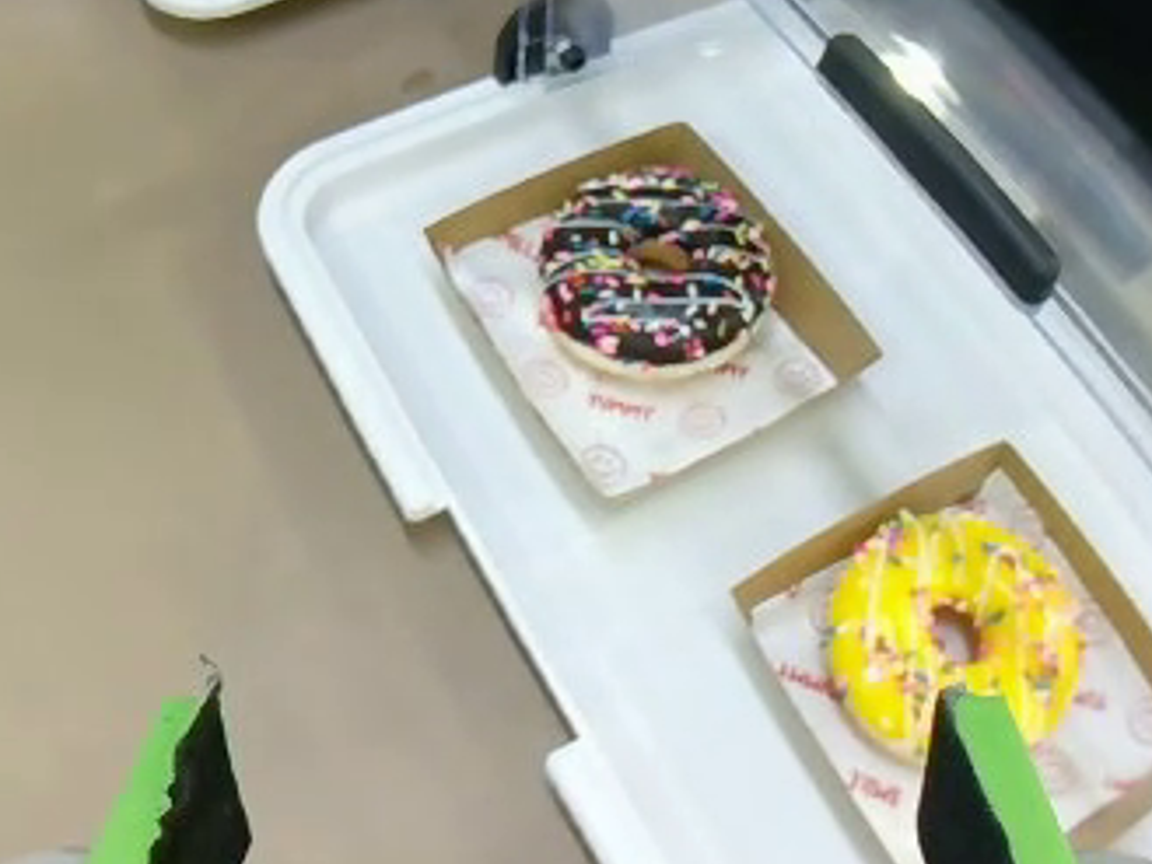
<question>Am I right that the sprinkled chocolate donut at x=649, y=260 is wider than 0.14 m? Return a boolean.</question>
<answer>false</answer>
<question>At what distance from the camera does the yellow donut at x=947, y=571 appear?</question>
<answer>Approximately 0.427 m.</answer>
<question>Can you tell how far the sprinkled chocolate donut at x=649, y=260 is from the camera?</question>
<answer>Roughly 0.493 m.</answer>
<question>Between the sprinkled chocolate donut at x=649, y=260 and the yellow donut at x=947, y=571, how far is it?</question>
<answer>About 0.166 m apart.</answer>
